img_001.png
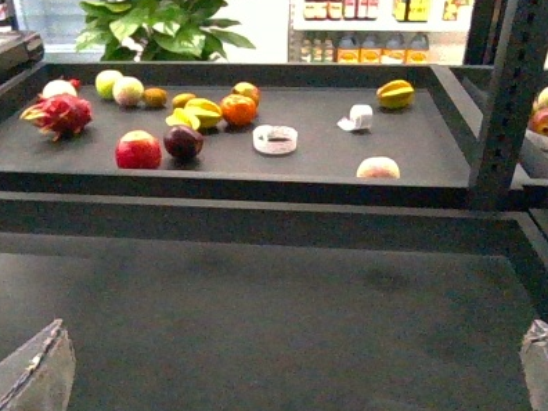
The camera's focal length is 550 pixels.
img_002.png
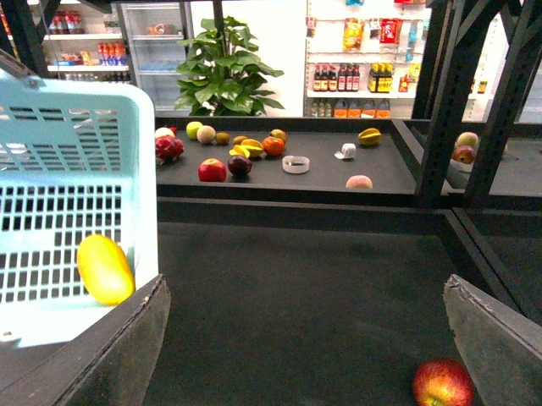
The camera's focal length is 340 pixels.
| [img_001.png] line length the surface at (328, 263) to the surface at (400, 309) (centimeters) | 13.8 |
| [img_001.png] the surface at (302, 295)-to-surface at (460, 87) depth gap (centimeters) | 59.9 |
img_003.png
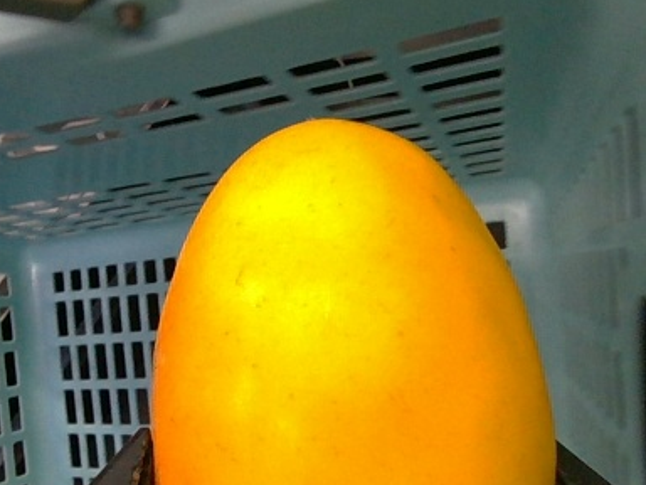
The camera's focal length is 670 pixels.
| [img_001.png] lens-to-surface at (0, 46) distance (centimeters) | 144.5 |
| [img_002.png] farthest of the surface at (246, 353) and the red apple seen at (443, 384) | surface at (246, 353) |
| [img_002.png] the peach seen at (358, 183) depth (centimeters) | 102.6 |
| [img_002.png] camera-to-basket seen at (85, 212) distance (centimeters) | 48.9 |
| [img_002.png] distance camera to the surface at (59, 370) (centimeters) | 6.3 |
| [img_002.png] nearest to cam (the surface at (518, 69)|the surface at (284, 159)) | surface at (518, 69) |
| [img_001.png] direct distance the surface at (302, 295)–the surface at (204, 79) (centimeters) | 98.2 |
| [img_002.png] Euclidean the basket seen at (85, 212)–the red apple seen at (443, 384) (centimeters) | 56.2 |
